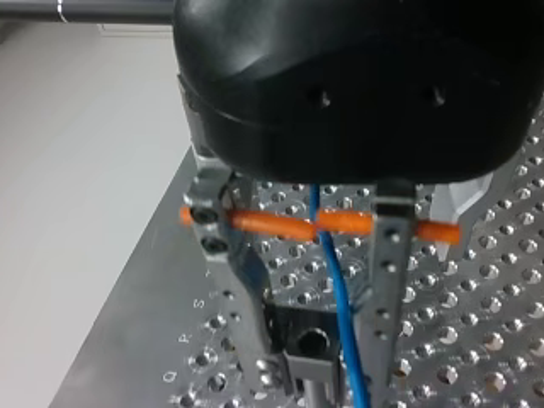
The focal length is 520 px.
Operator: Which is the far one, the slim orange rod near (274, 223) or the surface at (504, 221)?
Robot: The surface at (504, 221).
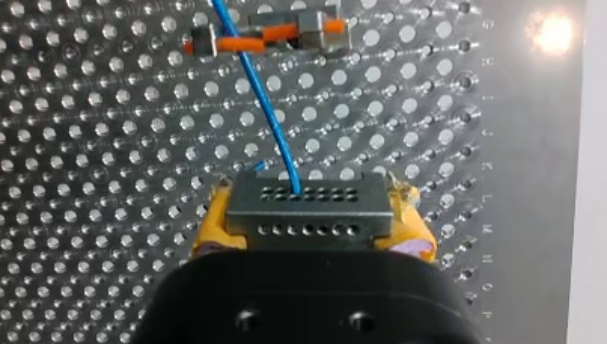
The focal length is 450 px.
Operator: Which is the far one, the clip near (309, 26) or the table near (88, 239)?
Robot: The table.
